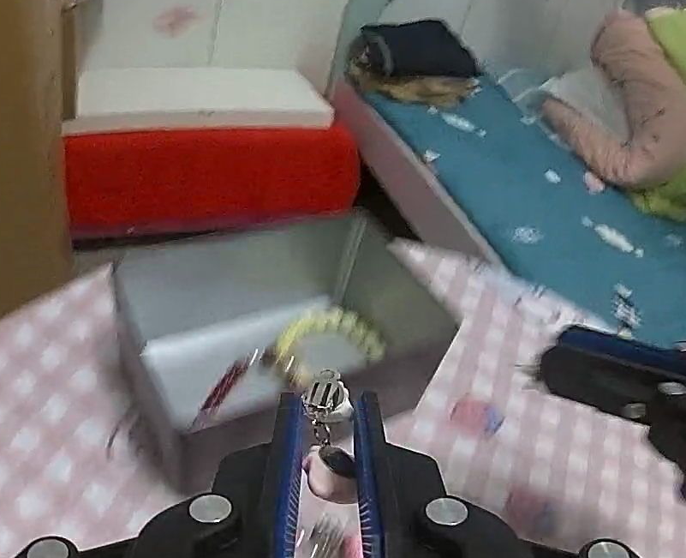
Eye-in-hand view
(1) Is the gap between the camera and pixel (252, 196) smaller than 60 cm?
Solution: No.
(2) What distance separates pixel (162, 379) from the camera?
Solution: Close to 26.4 cm.
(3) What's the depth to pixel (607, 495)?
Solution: Approximately 26.7 cm.
